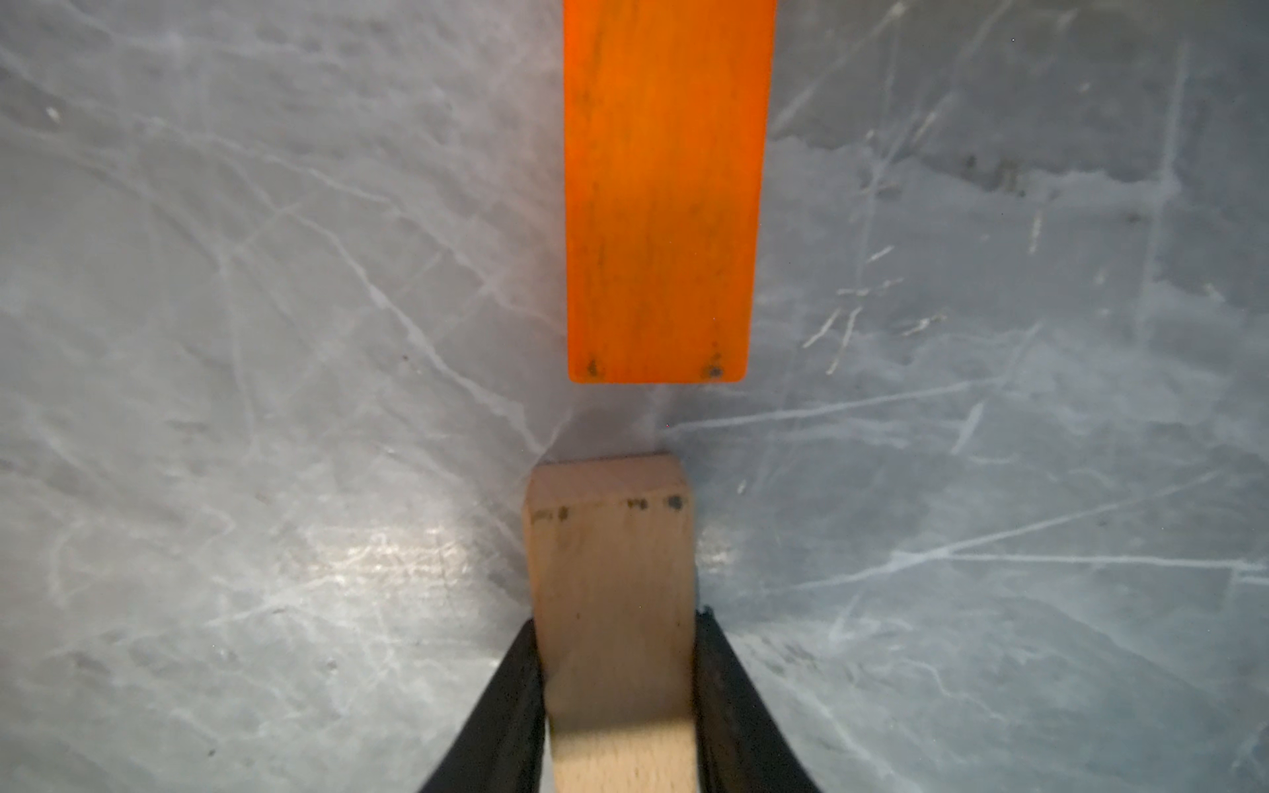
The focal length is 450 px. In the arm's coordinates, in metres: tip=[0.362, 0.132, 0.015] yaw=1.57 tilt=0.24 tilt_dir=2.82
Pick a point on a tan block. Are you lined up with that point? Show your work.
Tan block: at (612, 550)
Where the gripper would land: (624, 641)
Gap right in the picture ≈ -0.003 m
Gap up in the picture ≈ 0.029 m
Picture right, in the arm's axes = (cos(yaw), sin(yaw)) = (cos(1.57), sin(1.57)) = (0.001, 1.000)
Picture up, in the arm's axes = (-sin(yaw), cos(yaw)) = (-1.000, 0.001)
Move = gap right * picture right + gap up * picture up = -0.003 * (0.001, 1.000) + 0.029 * (-1.000, 0.001) = (-0.029, -0.003) m
Target = tip + move = (0.362, 0.132) + (-0.029, -0.003) = (0.333, 0.129) m
Distance to move = sqrt((-0.029)^2 + (-0.003)^2) = 0.029 m
Lined up (within 0.02 m)? 0.029 >= 0.02, so no
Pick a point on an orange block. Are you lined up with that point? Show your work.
Orange block: at (663, 191)
Where the gripper would land: (624, 641)
Gap right in the picture ≈ 0.004 m
Gap up in the picture ≈ 0.083 m
Picture right, in the arm's axes = (cos(yaw), sin(yaw)) = (cos(1.57), sin(1.57)) = (0.001, 1.000)
Picture up, in the arm's axes = (-sin(yaw), cos(yaw)) = (-1.000, 0.001)
Move = gap right * picture right + gap up * picture up = 0.004 * (0.001, 1.000) + 0.083 * (-1.000, 0.001) = (-0.083, 0.004) m
Target = tip + move = (0.362, 0.132) + (-0.083, 0.004) = (0.279, 0.136) m
Distance to move = sqrt((-0.083)^2 + 0.004^2) = 0.083 m
Lined up (within 0.02 m)? 0.083 >= 0.02, so no
